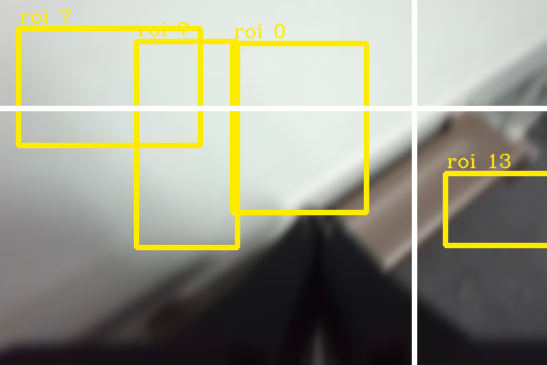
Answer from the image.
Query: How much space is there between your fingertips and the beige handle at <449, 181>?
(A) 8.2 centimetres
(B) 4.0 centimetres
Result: A
